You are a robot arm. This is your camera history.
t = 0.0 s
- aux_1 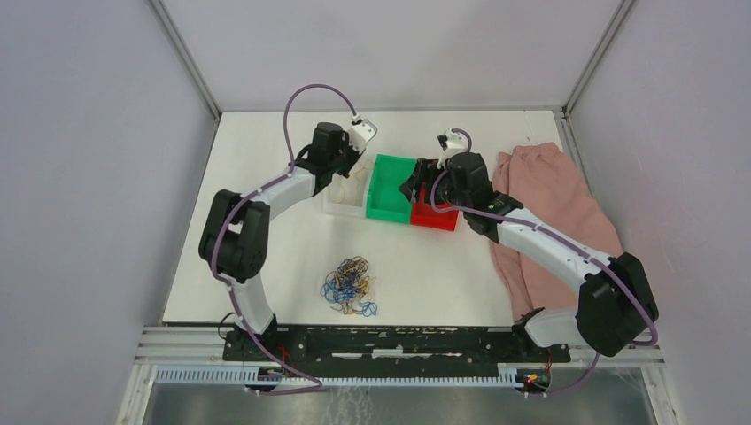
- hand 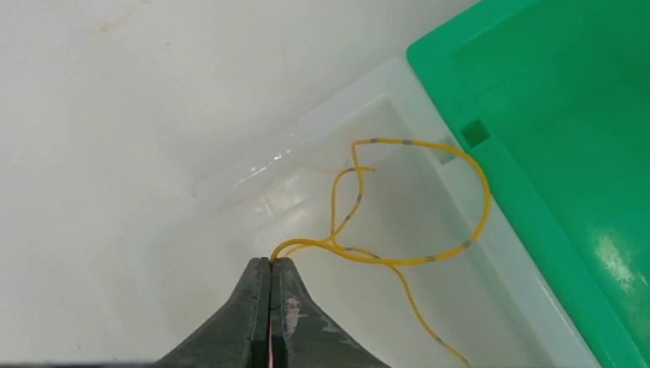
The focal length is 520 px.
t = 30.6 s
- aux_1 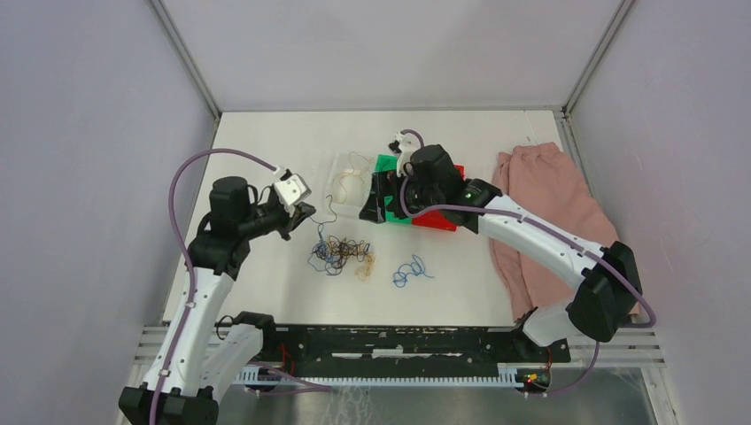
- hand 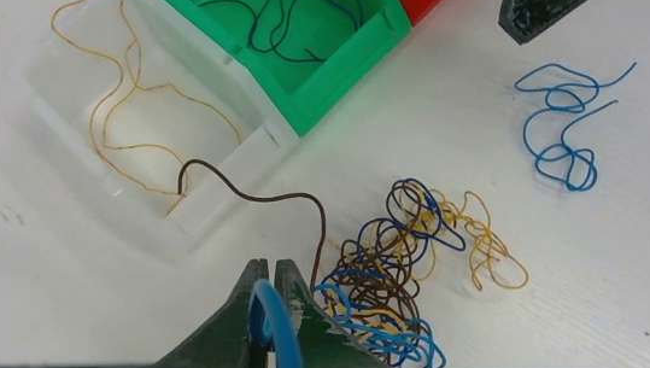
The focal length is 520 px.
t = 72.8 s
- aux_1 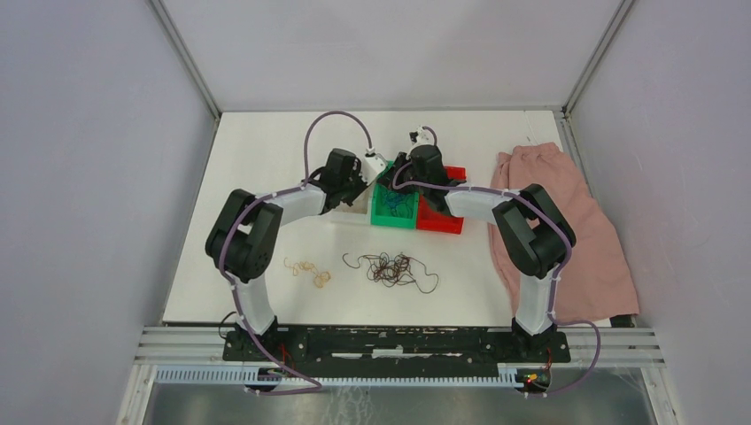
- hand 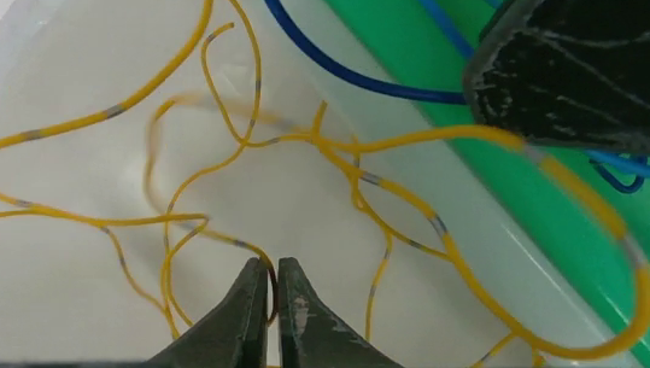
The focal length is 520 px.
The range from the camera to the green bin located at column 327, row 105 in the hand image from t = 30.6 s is 0.382 metres.
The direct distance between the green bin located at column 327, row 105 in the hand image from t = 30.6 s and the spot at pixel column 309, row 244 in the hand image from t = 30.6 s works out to 0.101 metres.
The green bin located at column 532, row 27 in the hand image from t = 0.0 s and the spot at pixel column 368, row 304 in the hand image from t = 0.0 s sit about 0.131 metres from each other.
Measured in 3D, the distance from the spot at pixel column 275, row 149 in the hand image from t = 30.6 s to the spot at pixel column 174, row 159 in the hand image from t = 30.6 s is 0.091 metres.
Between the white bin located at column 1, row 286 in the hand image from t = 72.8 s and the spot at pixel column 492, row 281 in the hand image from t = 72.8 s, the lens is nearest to the spot at pixel column 492, row 281 in the hand image from t = 72.8 s.
